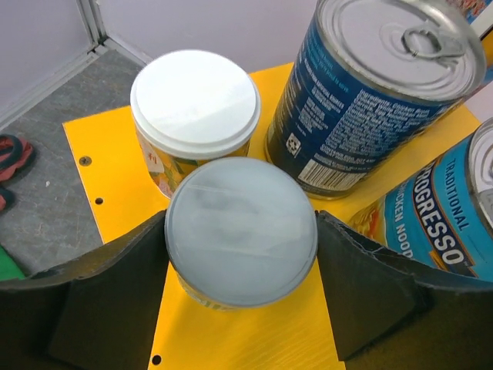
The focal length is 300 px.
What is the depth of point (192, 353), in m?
0.166
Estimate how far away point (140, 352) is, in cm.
10.4
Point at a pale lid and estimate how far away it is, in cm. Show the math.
Location: (240, 225)
Edge pixels: (165, 232), (316, 232)
Span in the image = 316 - 165 = 151 px
Real span ≈ 6.5 cm
Depth = focal length × real span / span in the image = 300 × 6.5 / 151 = 12.9 cm
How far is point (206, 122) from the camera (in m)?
0.145
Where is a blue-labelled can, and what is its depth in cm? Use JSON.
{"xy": [382, 65], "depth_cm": 13.3}
